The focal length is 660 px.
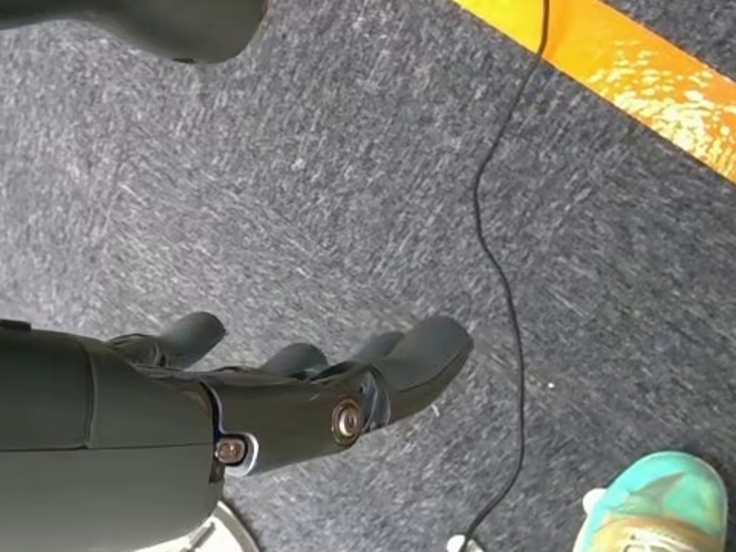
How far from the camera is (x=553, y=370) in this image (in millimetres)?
733

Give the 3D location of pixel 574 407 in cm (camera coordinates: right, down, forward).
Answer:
(21.9, 14.2, 73.9)

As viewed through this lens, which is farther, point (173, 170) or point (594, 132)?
point (173, 170)

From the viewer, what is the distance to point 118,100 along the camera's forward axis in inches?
33.25

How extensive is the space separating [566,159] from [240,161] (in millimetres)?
374

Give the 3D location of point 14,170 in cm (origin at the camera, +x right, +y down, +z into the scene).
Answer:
(-56.7, -17.1, 99.5)

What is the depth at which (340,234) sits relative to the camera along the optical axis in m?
0.778

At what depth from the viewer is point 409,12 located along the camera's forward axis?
2.109ft

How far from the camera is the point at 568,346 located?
71.3 centimetres

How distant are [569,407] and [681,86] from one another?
343mm

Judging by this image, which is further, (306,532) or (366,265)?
(306,532)

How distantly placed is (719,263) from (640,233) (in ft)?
0.225

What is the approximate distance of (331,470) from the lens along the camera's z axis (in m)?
0.951

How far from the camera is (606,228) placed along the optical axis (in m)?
0.649

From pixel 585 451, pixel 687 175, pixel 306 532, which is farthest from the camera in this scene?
pixel 306 532

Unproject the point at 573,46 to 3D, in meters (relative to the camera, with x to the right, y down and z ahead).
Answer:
(0.174, -0.198, 0.597)

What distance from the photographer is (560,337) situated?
0.714 meters

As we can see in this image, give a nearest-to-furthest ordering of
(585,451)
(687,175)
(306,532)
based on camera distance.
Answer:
1. (687,175)
2. (585,451)
3. (306,532)

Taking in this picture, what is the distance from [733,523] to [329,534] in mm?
541

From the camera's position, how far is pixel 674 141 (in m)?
0.594

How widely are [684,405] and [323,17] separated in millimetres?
530

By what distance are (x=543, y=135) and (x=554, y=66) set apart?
0.203ft

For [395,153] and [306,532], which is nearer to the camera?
[395,153]
